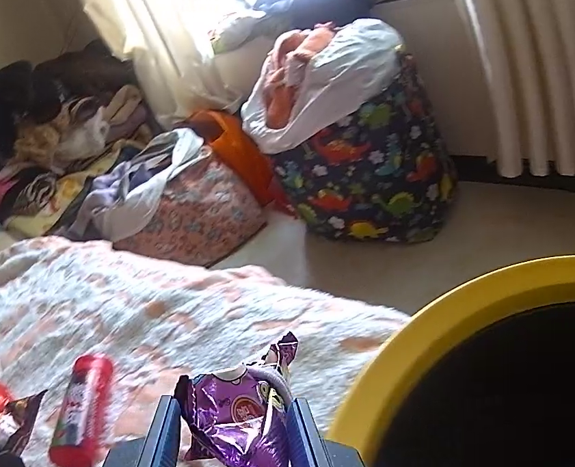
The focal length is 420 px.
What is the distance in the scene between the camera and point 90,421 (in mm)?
233

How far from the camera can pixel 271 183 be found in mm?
1691

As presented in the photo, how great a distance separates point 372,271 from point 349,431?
3.301 feet

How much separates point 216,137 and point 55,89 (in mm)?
731

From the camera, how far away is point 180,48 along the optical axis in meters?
1.558

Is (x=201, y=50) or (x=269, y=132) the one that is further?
(x=201, y=50)

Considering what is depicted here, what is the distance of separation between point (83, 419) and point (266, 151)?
924 mm

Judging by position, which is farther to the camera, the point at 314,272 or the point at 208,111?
the point at 208,111

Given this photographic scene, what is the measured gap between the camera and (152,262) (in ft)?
1.600

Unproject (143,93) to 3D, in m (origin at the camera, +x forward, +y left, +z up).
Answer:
(1.758, 0.627, 0.658)

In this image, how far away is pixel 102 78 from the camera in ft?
5.503

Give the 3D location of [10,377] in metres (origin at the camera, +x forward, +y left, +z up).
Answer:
(0.324, 0.268, -0.131)

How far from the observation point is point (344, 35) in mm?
1024

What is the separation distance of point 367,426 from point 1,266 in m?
0.745

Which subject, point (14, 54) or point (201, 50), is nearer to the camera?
point (201, 50)

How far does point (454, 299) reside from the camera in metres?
0.221

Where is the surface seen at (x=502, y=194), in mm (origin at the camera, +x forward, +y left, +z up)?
(1230, -694, 150)

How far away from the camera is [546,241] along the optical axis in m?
1.000

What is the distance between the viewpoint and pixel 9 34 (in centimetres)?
197.4

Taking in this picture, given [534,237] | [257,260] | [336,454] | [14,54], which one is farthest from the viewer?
[14,54]

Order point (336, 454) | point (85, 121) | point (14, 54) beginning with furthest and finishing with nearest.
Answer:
point (14, 54)
point (85, 121)
point (336, 454)

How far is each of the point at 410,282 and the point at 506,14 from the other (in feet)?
2.504

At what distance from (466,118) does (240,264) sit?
893mm
